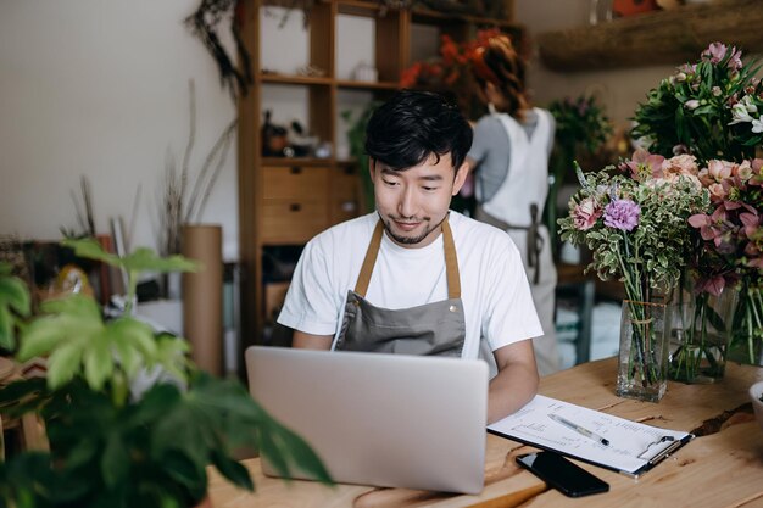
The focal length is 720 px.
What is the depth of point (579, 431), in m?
1.427
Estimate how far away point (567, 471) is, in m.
1.228
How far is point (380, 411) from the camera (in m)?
1.083
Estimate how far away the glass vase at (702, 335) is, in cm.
170.9
